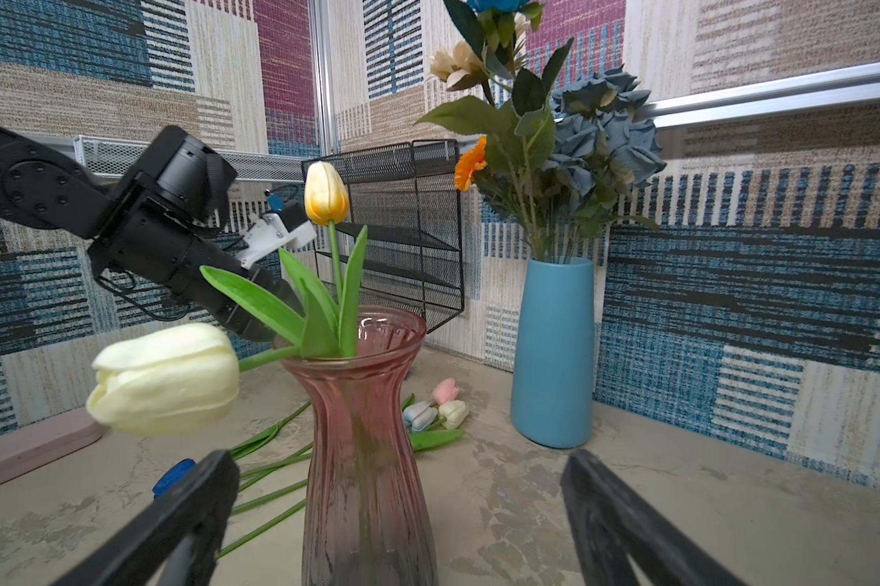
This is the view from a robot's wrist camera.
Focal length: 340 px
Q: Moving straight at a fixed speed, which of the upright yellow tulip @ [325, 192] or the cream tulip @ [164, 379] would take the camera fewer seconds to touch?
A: The cream tulip
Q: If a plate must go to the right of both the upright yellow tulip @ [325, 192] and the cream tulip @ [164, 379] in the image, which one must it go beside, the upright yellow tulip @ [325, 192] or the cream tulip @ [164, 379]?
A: The upright yellow tulip
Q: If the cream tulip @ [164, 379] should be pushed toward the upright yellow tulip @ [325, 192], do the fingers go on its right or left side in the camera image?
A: Left
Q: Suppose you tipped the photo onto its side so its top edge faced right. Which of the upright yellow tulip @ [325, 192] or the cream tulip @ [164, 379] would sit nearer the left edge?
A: The cream tulip
